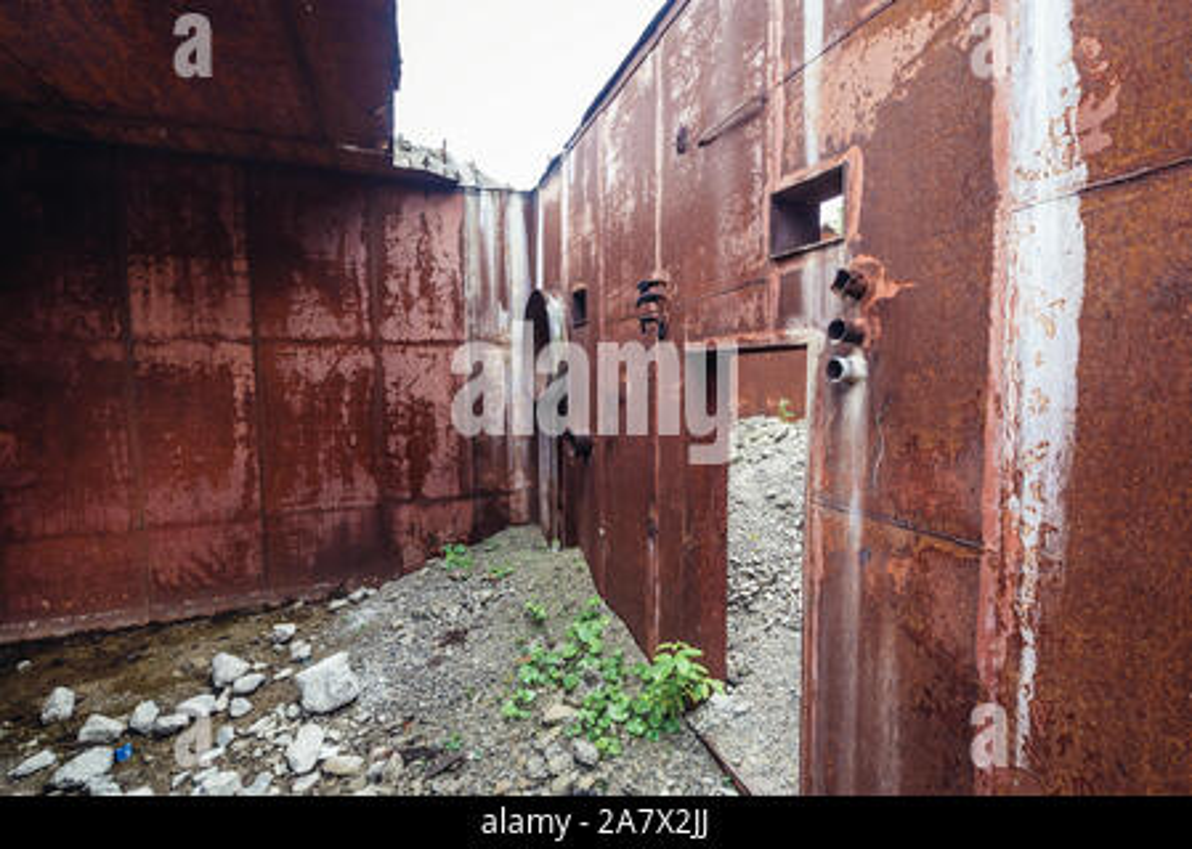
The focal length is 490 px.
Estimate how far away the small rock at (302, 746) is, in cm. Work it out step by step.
Endpoints: (305, 724), (305, 773)
True size ≈ 30.9 cm
Size in the image = 773 − 724 = 49 px
Distance from the camera = focal length × true size / size in the image = 490 × 30.9 / 49 = 309.0 cm
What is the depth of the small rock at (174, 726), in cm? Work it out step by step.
Endpoints: (152, 729), (191, 720)
True size ≈ 26.4 cm
Size in the image = √((191 − 152)² + (729 − 720)²) = 40 px
Distance from the camera = focal length × true size / size in the image = 490 × 26.4 / 40 = 323.4 cm
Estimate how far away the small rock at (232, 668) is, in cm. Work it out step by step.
Endpoints: (210, 668), (250, 668)
True size ≈ 30.9 cm
Size in the image = 250 − 210 = 40 px
Distance from the camera = focal length × true size / size in the image = 490 × 30.9 / 40 = 378.5 cm
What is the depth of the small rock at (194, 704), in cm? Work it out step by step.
Endpoints: (176, 710), (216, 703)
True size ≈ 29.2 cm
Size in the image = √((216 − 176)² + (710 − 703)²) = 41 px
Distance from the camera = focal length × true size / size in the image = 490 × 29.2 / 41 = 349.0 cm
